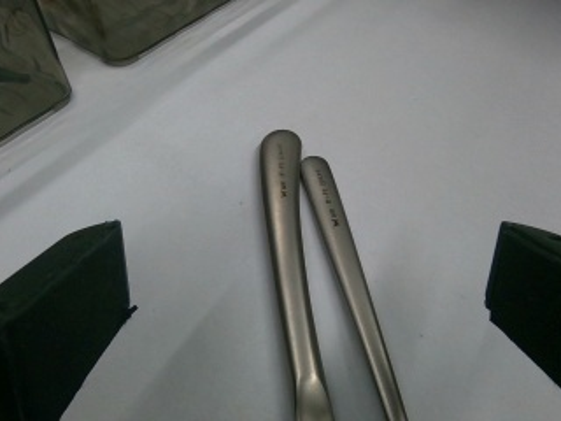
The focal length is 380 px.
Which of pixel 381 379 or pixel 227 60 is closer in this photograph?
pixel 381 379

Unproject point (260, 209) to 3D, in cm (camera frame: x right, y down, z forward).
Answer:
(-0.8, 0.0, 15.2)

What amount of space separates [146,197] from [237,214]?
3.7cm

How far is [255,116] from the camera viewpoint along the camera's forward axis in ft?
0.599

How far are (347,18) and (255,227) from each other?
17.2 centimetres

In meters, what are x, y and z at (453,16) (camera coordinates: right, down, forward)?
(0.119, -0.133, 0.262)

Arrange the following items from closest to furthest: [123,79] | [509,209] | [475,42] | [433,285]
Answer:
[433,285] → [509,209] → [123,79] → [475,42]

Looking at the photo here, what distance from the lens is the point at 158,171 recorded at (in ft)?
0.517

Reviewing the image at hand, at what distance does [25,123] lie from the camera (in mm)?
162

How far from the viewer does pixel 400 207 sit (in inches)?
6.29

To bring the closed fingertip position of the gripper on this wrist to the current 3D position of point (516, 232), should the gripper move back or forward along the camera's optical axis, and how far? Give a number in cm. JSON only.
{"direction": "back", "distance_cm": 3.3}

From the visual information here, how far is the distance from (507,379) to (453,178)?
0.280ft

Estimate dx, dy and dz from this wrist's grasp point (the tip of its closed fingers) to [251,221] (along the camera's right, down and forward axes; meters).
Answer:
(-0.019, -0.003, 0.034)

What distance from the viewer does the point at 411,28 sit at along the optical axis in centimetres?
24.7

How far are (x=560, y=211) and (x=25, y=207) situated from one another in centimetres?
22.1

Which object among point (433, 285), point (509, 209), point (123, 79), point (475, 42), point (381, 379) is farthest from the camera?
point (475, 42)

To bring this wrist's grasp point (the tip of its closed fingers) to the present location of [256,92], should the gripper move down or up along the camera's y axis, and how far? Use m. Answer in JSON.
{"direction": "up", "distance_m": 0.068}

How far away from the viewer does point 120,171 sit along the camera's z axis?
0.510 ft

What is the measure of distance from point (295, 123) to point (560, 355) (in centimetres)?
13.8

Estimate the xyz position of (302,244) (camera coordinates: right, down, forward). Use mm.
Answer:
(8, 13, 140)

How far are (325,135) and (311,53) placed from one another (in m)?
0.067

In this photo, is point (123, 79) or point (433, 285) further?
point (123, 79)

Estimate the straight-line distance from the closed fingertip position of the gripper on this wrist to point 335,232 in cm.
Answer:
3.3

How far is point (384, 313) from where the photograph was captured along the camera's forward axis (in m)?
0.132

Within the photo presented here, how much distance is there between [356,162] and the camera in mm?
172

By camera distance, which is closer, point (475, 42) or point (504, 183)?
point (504, 183)

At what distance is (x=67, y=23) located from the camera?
0.189 m
